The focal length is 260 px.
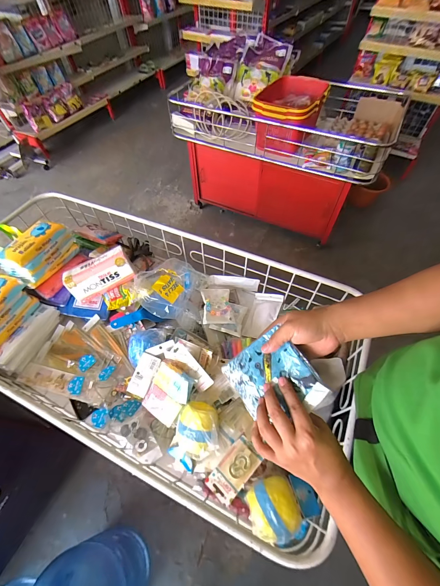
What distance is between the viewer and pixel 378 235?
2.02 metres

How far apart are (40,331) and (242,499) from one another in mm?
750

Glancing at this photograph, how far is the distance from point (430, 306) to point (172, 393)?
55.5cm

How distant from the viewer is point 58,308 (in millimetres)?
844

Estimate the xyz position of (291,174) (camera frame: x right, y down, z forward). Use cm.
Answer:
(41.0, -68.1, 148.5)

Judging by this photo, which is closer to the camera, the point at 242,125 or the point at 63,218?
the point at 63,218

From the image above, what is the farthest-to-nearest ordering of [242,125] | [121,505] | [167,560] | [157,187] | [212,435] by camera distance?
[157,187]
[242,125]
[121,505]
[167,560]
[212,435]

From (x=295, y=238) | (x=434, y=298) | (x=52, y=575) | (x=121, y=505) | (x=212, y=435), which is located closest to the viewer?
(x=434, y=298)

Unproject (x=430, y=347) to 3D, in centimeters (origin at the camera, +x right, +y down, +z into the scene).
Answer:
(25.9, 6.8, 31.8)

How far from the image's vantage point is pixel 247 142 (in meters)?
1.49

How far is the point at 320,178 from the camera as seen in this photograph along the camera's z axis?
4.760 ft

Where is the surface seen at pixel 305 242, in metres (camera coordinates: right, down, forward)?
(0.648, -0.386, 1.965)

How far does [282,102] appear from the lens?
1.47 m

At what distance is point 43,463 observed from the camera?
3.561 feet

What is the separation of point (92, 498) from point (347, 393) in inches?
46.49

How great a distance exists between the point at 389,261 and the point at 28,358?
230.4 centimetres

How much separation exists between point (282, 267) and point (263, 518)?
0.59m

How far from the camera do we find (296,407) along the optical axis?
0.36 m

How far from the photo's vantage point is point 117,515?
1072 mm

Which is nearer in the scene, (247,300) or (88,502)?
(247,300)

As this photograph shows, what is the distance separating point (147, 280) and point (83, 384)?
0.35 m

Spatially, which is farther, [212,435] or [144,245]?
[144,245]

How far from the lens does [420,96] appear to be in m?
1.94
